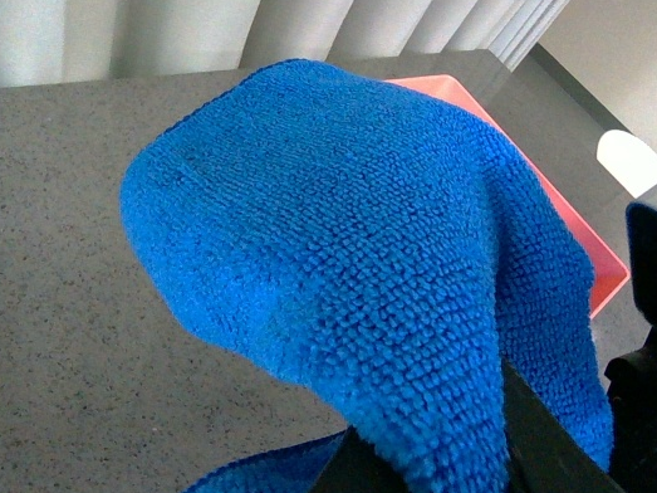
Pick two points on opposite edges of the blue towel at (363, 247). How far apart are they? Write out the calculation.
Physical span ≈ 12.6 cm
Edge pixels: (197, 110), (610, 452)
Span in pixels = √((610 - 197)² + (452 - 110)²) = 536 px
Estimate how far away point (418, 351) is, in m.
0.067
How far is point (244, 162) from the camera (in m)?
0.108
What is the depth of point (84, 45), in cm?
45.6
